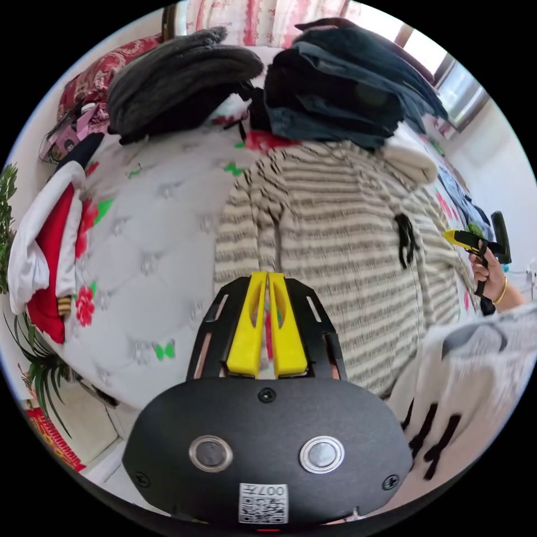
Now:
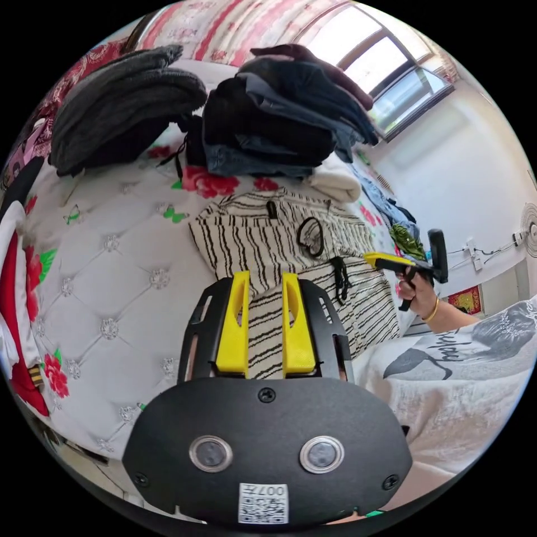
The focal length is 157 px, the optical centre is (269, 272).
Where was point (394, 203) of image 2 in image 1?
[470, 200]
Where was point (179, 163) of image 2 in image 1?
[243, 128]
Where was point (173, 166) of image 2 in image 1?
[237, 131]
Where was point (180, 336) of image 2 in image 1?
[218, 282]
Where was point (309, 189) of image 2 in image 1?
[381, 161]
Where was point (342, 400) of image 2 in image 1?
on the gripper
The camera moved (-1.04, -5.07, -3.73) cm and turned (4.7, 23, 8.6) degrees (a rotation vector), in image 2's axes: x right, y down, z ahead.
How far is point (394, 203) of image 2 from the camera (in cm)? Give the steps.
Match in image 1: (470, 200)
Lens distortion: too large to triangulate
Depth by eye ~ 108.4 cm
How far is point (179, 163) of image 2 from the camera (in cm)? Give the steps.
Match in image 1: (243, 128)
Lens distortion: too large to triangulate
Depth by eye ~ 31.5 cm
